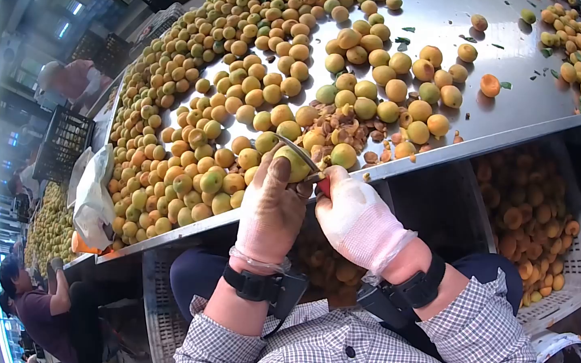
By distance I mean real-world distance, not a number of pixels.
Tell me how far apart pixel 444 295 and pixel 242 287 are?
0.233 m

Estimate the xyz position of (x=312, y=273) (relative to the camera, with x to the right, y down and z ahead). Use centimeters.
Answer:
(6.5, 27.7, 71.0)

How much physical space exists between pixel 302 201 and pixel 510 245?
0.553 m

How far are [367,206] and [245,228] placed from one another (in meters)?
0.144

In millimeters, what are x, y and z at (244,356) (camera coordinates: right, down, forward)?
(-66, 229, 266)

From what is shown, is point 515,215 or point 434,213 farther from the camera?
point 434,213

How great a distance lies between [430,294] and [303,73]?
506 mm

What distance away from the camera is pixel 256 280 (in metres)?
0.284

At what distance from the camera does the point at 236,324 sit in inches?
10.69

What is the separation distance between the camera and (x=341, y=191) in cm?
25.6

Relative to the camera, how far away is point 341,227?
9.55 inches

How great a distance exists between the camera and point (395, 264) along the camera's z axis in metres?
0.219

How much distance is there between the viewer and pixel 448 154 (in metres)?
0.338

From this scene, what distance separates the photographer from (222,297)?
28.1 centimetres

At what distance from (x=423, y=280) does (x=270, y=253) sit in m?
0.177

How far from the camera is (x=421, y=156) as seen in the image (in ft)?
1.159

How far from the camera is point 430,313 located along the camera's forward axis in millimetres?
200

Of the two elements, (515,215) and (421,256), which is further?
(515,215)

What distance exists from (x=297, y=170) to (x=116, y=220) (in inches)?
25.17

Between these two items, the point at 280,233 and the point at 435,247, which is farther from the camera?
the point at 435,247

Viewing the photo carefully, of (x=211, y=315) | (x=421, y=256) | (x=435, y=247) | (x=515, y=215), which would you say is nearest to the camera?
(x=421, y=256)

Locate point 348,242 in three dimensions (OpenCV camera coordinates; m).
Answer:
(0.058, 0.061, 0.241)

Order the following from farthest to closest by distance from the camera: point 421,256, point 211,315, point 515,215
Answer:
1. point 515,215
2. point 211,315
3. point 421,256
